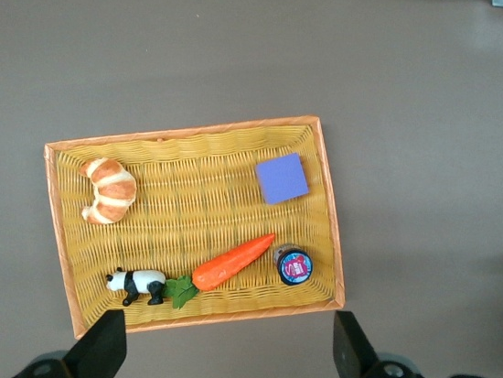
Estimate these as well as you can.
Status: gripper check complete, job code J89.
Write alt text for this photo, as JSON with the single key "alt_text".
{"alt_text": "Overhead view of a shallow rectangular basket holding several small items on a grey surface, with dark gripper fingers at the bottom edge."}
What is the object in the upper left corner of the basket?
It is a croissant, probably a toy one.
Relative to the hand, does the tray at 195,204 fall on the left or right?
left
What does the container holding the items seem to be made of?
It seems to be made of woven wicker.
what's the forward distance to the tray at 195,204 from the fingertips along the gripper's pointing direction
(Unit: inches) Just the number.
15.8
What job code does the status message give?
The job code is J89.
